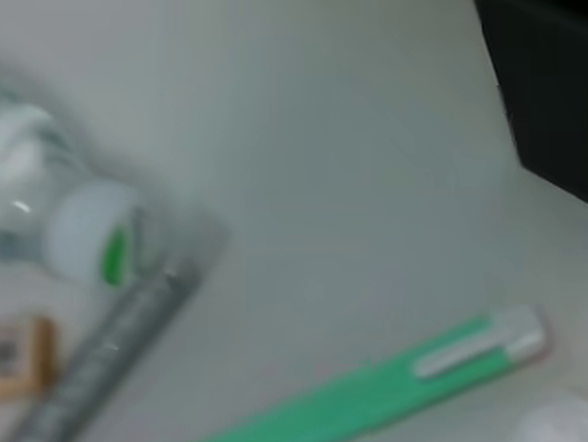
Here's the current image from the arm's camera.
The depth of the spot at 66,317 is 33.5 cm.
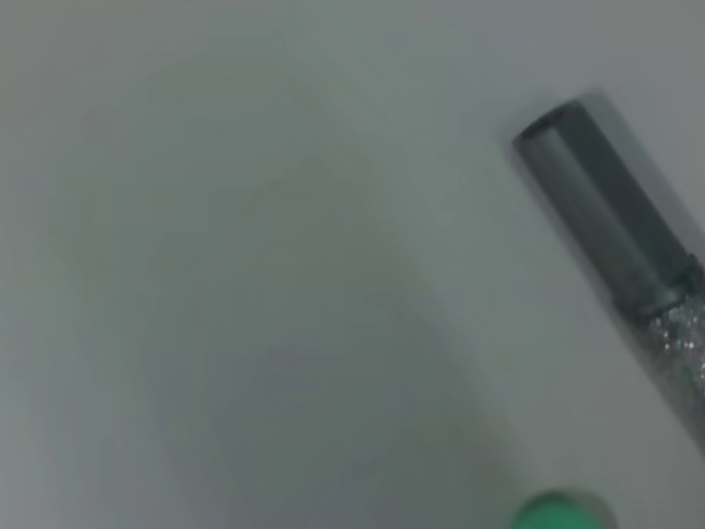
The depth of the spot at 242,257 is 17.2 cm.
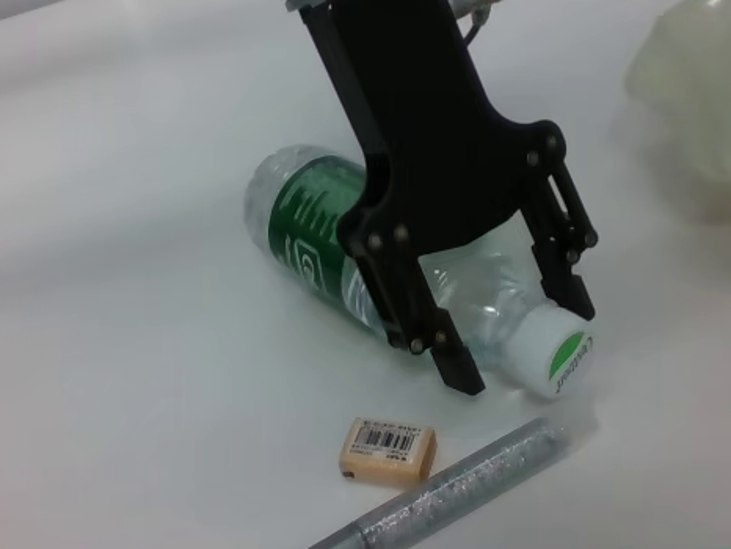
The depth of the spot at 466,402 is 37.7 cm.
